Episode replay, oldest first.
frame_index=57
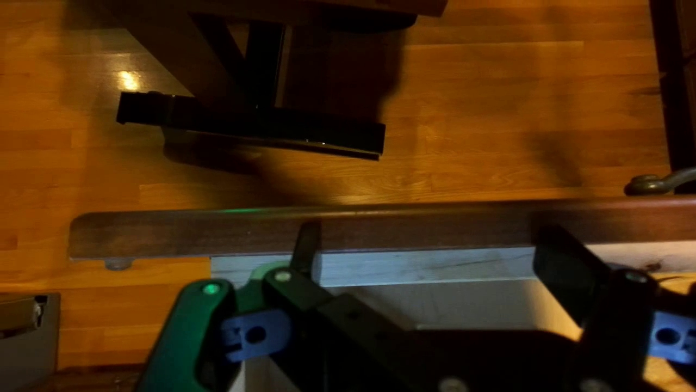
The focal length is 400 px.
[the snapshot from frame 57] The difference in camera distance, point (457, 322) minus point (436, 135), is -808 mm.
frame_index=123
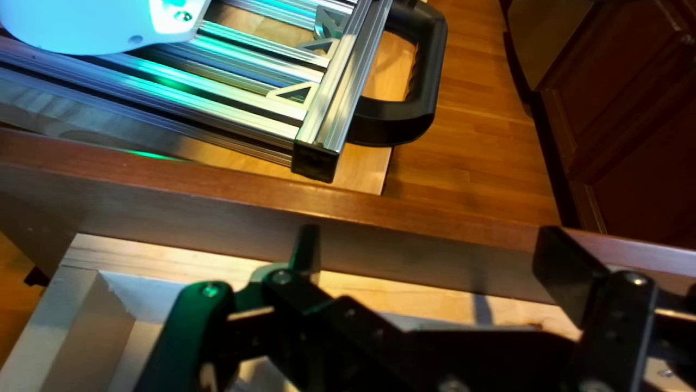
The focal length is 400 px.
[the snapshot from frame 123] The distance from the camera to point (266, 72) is 378 mm.
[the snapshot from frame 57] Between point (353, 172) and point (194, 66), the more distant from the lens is point (353, 172).
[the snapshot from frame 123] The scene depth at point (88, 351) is 181 mm.
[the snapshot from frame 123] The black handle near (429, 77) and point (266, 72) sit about 172 mm from each other.
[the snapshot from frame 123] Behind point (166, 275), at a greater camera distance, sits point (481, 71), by 1704 mm.
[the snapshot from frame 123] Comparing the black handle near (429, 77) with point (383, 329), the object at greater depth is the black handle near (429, 77).
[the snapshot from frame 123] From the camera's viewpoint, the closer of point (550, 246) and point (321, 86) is point (550, 246).
